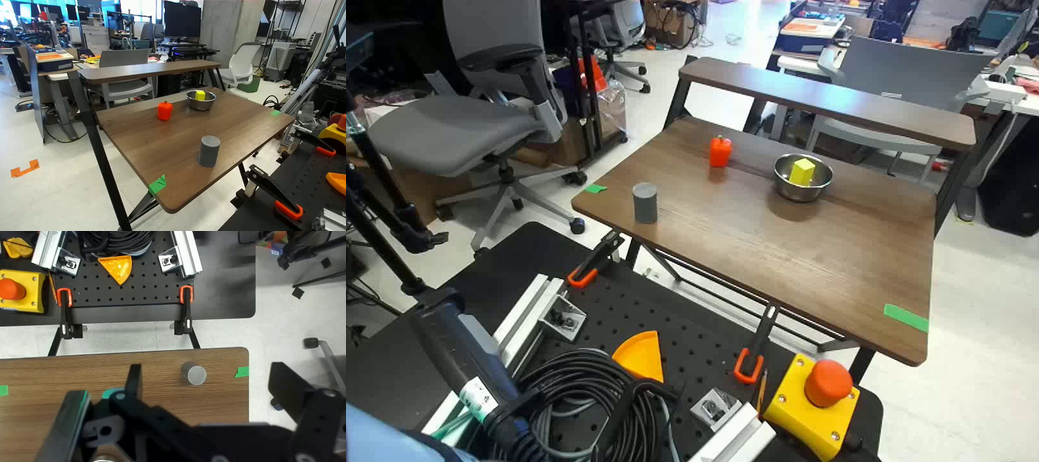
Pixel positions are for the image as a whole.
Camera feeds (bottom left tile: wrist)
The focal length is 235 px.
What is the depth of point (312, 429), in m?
0.085
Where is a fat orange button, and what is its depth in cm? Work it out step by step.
Position in the image: (10, 289)
Opposite edges: (9, 300), (12, 279)
Apparent size = √((12 - 9)² + (300 - 279)²) = 21 px
True size ≈ 3.6 cm
Distance from the camera = focal length · true size / apparent size = 235 · 3.6 / 21 = 40.3 cm
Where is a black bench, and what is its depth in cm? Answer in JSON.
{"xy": [225, 295], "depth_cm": 56.6}
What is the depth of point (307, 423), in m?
0.088
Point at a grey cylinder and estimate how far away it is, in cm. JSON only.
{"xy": [195, 373], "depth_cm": 51.7}
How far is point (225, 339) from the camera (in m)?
1.292
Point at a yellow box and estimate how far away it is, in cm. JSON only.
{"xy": [32, 291], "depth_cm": 46.2}
